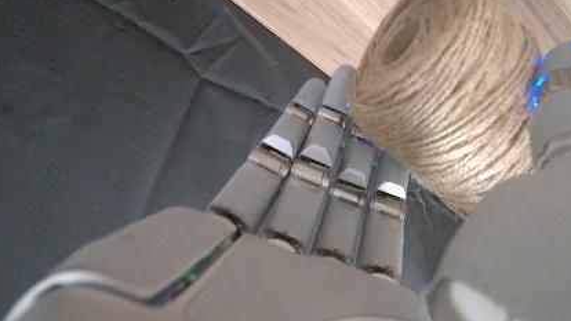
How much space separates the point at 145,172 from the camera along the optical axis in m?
0.461

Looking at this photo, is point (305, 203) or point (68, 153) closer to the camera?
point (305, 203)

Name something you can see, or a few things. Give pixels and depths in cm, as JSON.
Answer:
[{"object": "twine spool", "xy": [457, 79], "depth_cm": 9.1}]

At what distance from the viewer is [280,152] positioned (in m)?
0.114

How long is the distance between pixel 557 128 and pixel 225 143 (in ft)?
1.432

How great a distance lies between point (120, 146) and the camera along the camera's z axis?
1.497ft

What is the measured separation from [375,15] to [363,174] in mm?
238

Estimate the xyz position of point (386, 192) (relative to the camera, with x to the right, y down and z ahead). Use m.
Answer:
(0.040, 0.012, 0.115)

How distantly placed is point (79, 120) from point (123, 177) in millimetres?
78

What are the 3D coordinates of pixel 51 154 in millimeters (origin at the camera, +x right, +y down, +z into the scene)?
(-275, -3, 445)

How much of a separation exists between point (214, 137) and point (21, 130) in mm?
208

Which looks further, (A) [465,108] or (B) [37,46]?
(B) [37,46]

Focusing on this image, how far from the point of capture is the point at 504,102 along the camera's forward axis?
3.47 inches

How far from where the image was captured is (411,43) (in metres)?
0.103

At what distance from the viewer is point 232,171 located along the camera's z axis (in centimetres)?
47.7

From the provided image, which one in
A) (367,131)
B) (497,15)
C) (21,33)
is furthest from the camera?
(21,33)

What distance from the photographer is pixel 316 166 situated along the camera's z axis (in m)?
0.113

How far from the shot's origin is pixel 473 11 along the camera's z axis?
0.088 m
